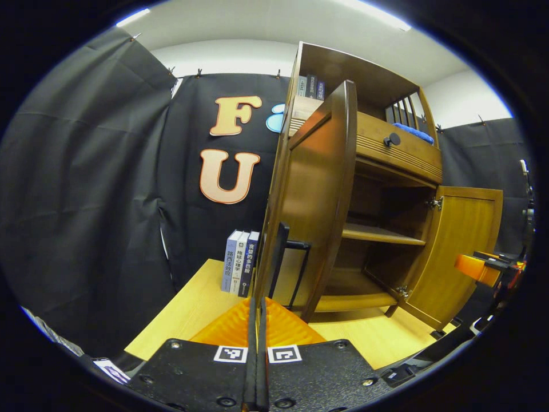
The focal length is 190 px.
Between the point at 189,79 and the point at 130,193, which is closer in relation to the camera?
the point at 130,193

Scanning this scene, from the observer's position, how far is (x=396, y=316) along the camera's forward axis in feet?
1.588

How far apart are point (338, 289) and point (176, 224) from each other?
3.009 feet

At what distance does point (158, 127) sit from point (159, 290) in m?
1.113

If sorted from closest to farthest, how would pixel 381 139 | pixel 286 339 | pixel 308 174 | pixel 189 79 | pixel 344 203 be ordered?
1. pixel 286 339
2. pixel 344 203
3. pixel 308 174
4. pixel 381 139
5. pixel 189 79

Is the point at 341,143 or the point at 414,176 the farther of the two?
the point at 414,176

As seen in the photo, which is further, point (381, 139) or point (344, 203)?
point (381, 139)

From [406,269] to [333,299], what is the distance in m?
0.305

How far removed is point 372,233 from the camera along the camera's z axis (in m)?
0.449

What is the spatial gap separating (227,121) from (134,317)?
55.50 inches

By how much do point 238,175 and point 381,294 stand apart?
92.3cm

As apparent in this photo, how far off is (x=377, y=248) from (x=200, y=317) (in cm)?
79.2

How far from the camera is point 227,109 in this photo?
0.885 m

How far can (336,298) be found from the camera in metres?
0.547

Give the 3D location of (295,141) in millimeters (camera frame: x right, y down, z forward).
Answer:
(41, -136, 320)

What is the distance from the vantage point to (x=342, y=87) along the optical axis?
139 mm

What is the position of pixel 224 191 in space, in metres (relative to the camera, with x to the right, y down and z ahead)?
(-0.265, -0.085, 0.943)

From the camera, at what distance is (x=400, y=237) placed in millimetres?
475

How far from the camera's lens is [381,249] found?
0.716 m

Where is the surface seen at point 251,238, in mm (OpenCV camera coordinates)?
(-77, 127, 619)

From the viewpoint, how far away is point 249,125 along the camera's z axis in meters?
0.899

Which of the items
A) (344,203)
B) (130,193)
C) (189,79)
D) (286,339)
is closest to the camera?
(286,339)

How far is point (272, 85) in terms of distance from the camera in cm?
88.4
